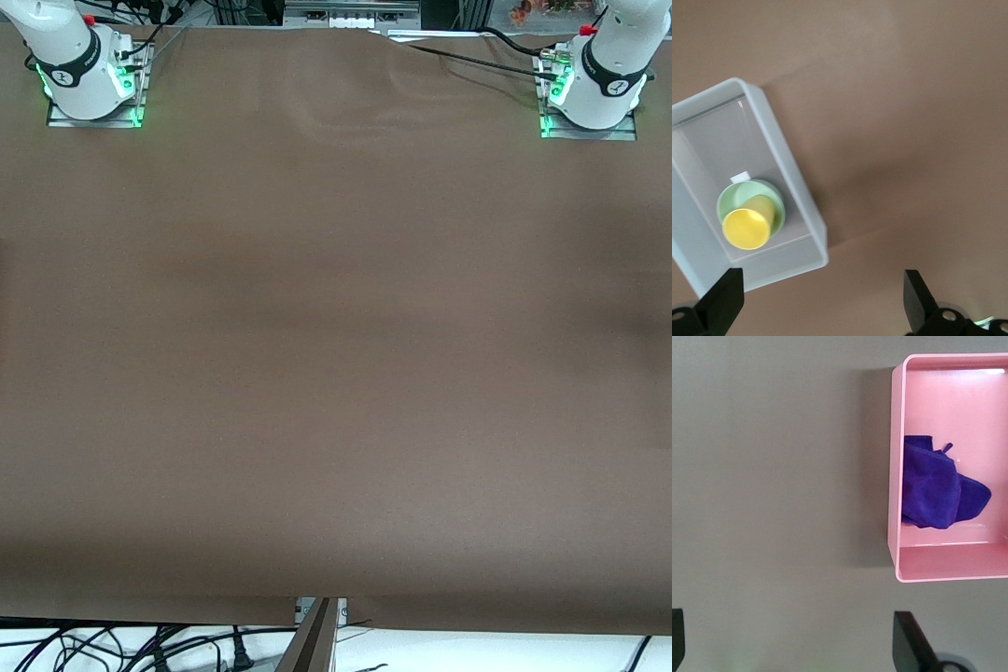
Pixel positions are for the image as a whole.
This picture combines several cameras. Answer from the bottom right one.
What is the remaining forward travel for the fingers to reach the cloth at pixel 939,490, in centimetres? 39.1 centimetres
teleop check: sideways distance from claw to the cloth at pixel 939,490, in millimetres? right by 206 millimetres
